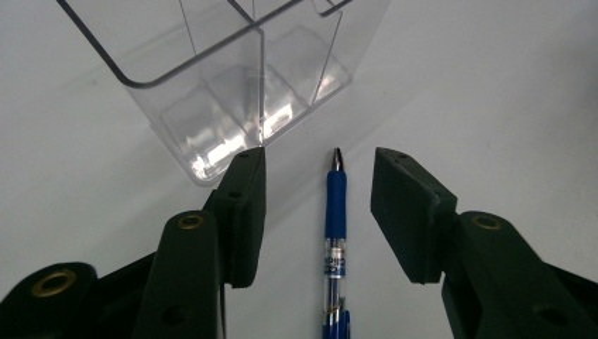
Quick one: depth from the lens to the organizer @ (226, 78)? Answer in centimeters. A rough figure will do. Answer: approximately 10 cm
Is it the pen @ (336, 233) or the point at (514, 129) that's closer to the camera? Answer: the pen @ (336, 233)
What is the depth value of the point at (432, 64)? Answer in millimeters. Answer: approximately 222 mm
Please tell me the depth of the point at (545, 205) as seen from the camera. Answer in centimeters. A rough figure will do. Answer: approximately 20 cm
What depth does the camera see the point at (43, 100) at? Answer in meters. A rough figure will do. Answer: approximately 0.18 m
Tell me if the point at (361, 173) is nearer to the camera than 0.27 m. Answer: yes
